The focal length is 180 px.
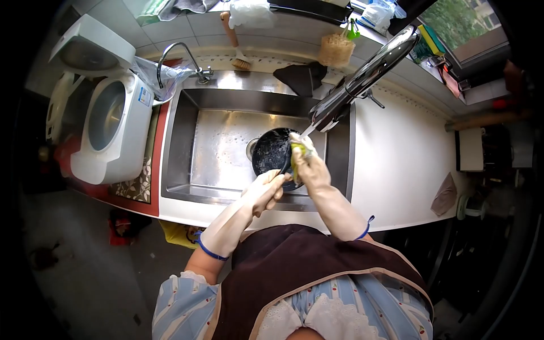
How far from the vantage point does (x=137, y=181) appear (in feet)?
1.520

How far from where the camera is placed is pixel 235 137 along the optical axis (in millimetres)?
730

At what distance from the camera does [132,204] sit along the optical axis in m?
0.463

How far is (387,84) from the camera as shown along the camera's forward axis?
573mm

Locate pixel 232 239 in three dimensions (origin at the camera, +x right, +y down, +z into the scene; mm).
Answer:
(-103, 159, 358)

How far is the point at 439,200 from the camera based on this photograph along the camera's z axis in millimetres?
607

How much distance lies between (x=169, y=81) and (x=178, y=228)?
23.43 inches

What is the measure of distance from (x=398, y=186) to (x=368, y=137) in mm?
249

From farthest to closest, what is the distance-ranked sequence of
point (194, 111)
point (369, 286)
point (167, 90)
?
point (194, 111), point (167, 90), point (369, 286)

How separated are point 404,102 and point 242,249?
2.792 feet

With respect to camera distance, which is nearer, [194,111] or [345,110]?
[345,110]

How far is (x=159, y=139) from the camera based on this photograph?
0.480 meters

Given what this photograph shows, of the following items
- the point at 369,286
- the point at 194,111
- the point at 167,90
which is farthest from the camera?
the point at 194,111

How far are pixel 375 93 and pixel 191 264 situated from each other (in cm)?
84.4

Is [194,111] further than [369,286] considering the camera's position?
Yes

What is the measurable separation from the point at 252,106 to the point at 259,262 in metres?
0.838

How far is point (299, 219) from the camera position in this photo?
1.622 ft

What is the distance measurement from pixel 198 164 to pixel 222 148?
5.03 inches

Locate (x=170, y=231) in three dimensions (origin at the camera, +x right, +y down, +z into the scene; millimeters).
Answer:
(-461, 269, 609)

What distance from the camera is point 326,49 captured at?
0.380m

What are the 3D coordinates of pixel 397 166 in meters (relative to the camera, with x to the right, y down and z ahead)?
(0.492, -0.008, 0.603)

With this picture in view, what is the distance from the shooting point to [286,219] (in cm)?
49.6

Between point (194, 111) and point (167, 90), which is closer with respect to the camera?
point (167, 90)
